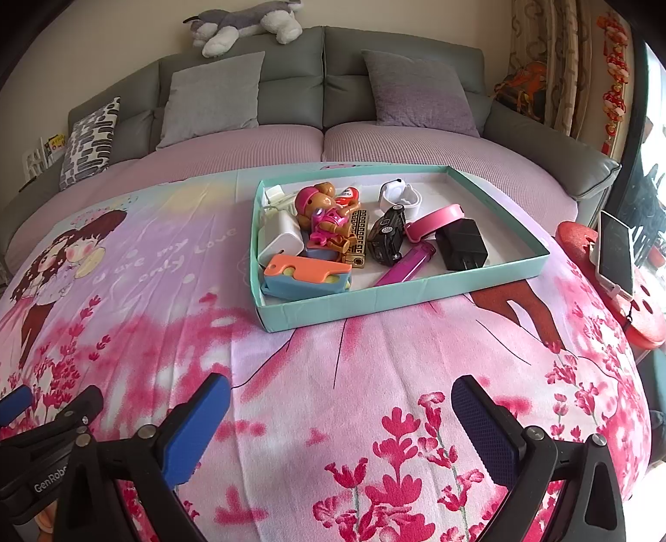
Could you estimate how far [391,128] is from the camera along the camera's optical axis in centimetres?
74.3

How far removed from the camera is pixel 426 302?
0.696 ft

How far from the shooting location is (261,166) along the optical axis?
48.3 cm

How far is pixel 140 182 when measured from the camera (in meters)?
0.52

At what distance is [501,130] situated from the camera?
0.85 meters

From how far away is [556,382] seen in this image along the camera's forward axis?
0.14 meters

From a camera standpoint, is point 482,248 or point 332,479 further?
point 482,248

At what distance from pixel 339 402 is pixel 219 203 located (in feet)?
1.08

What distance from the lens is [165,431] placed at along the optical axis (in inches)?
2.36

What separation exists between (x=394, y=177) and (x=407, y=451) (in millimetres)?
355

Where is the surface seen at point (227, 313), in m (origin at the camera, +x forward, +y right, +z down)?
(0.207, -0.088, 0.034)

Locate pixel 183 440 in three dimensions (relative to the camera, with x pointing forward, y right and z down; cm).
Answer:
(6.1, -4.8, 5.2)

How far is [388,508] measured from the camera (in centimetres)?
9.5

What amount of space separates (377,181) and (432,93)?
0.72 metres

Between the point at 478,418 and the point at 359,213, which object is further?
the point at 359,213

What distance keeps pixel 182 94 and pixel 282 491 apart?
1.17 m

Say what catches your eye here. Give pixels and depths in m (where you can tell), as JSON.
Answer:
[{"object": "plush dog", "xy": [243, 23]}, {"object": "white charger", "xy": [282, 243], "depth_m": 0.229}, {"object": "red stool", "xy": [636, 295]}, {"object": "magenta stick", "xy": [407, 264], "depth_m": 0.233}, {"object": "pink cap", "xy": [306, 198], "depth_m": 0.243}, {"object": "pink band", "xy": [435, 219]}]

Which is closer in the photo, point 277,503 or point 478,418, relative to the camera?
point 478,418
